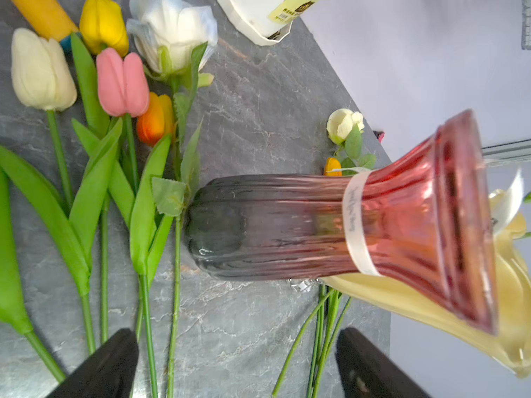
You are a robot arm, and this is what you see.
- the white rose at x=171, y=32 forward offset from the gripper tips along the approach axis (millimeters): 169
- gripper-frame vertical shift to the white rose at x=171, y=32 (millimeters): 120 up
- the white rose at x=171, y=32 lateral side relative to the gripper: left
